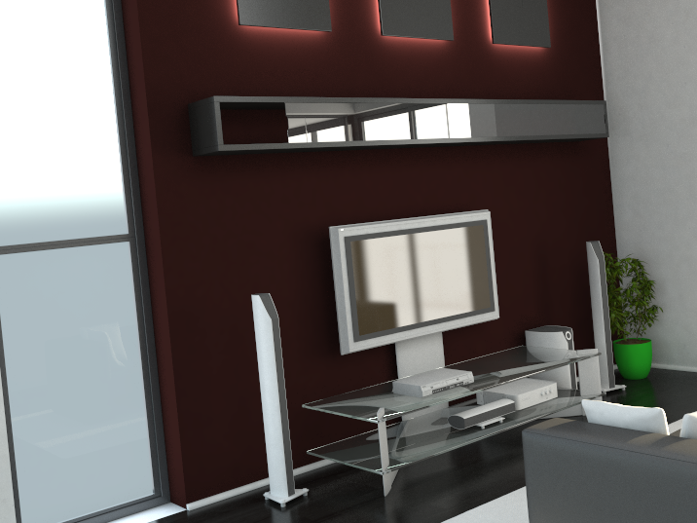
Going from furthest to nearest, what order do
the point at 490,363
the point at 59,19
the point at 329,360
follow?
the point at 490,363
the point at 329,360
the point at 59,19

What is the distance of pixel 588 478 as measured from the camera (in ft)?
10.5

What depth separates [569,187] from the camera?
7.08 m

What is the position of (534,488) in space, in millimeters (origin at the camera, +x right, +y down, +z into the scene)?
(738, 896, 3417)

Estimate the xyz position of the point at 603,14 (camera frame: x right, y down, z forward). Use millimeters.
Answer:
(2205, -2142, 7288)

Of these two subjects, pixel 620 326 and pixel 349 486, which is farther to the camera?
pixel 620 326

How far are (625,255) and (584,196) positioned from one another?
682mm

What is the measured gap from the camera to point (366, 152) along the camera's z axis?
18.9 ft

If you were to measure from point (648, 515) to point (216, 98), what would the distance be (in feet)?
10.0

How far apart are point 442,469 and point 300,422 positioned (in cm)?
93

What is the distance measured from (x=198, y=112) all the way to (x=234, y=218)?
0.67m

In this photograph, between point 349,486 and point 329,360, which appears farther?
point 329,360

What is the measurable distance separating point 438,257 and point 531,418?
123 cm

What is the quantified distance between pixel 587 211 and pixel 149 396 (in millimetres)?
4011

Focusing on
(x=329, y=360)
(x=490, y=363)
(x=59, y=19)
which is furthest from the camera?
(x=490, y=363)

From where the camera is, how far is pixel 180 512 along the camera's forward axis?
494cm

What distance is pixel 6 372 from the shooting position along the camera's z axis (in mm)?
4598

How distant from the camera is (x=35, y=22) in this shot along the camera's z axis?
4.68 meters

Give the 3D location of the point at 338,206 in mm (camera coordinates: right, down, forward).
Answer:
(-65, -356, 5625)

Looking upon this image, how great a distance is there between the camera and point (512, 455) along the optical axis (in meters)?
5.31

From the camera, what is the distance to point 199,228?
5022 mm

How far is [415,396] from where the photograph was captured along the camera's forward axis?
5245mm

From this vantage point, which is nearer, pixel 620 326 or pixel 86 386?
pixel 86 386
